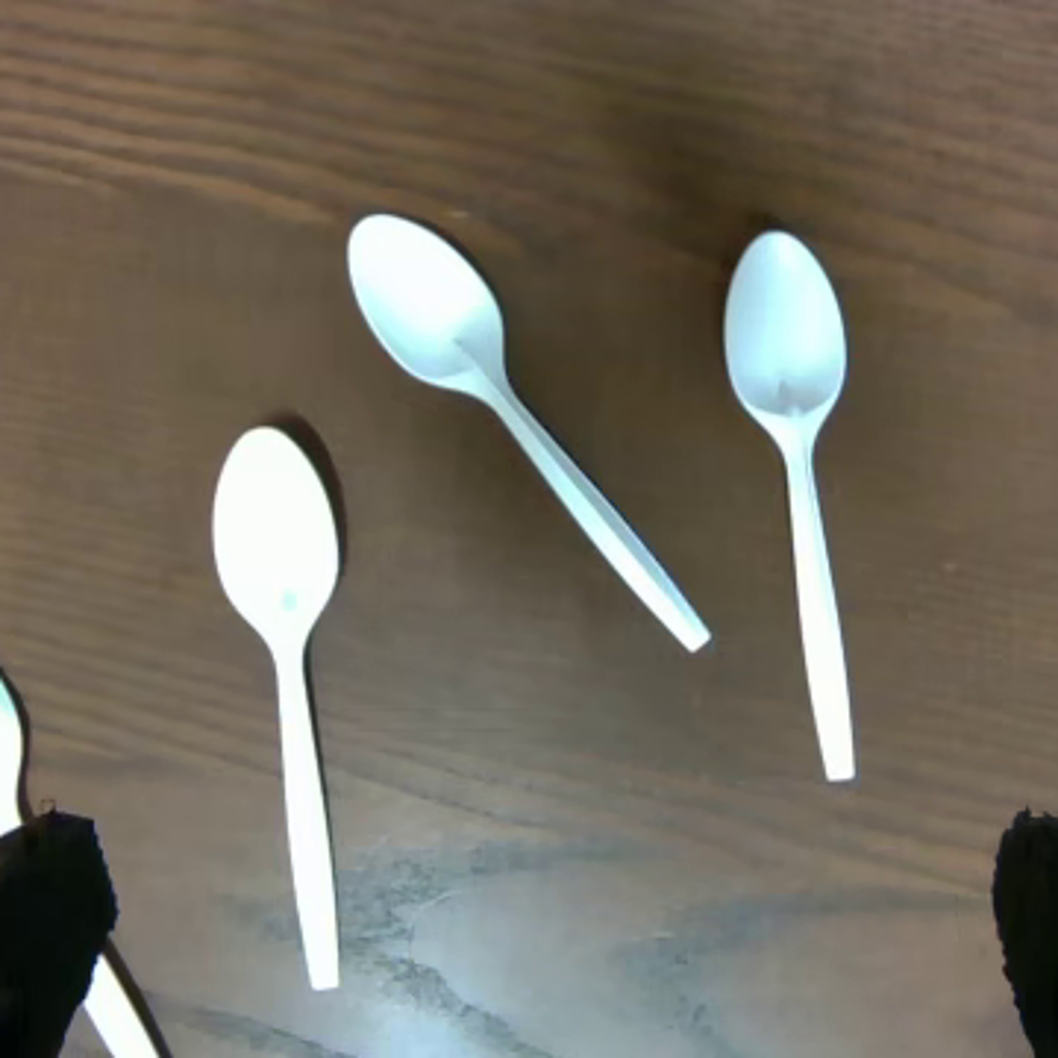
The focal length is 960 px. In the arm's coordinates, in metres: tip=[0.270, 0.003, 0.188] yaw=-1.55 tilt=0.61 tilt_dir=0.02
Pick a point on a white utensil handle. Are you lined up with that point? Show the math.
White utensil handle: pixel (601, 524)
Where the gripper would land if lowered straight down: (537, 741)
Offset right in the image ≈ 0.019 m
Offset up in the image ≈ 0.067 m
Image right, in the arm's axes = (cos(yaw), sin(yaw)) = (cos(-1.55), sin(-1.55)) = (0.021, -1.000)
Image up, in the arm's axes = (-sin(yaw), cos(yaw)) = (1.000, 0.021)
Move = offset right × image right + offset up × image up = 0.019 × (0.021, -1.000) + 0.067 × (1.000, 0.021) = (0.067, -0.018) m
New position = tip + move = (0.270, 0.003) + (0.067, -0.018) = (0.337, -0.015) m
Distance to move = √(0.067² + (-0.018)²) = 0.069 m
Lined up (within 0.02 m)? 0.069 ≥ 0.02, so no
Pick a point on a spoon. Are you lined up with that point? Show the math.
Spoon: pixel (430, 310)
Where the gripper would land if lowered straight down: (537, 741)
Offset right in the image ≈ -0.034 m
Offset up in the image ≈ 0.134 m
Image right, in the arm's axes = (cos(yaw), sin(yaw)) = (cos(-1.55), sin(-1.55)) = (0.021, -1.000)
Image up, in the arm's axes = (-sin(yaw), cos(yaw)) = (1.000, 0.021)
Move = offset right × image right + offset up × image up = -0.034 × (0.021, -1.000) + 0.134 × (1.000, 0.021) = (0.133, 0.037) m
New position = tip + move = (0.270, 0.003) + (0.133, 0.037) = (0.403, 0.040) m
Distance to move = √(0.133² + 0.037²) = 0.138 m
Lined up (within 0.02 m)? 0.138 ≥ 0.02, so no
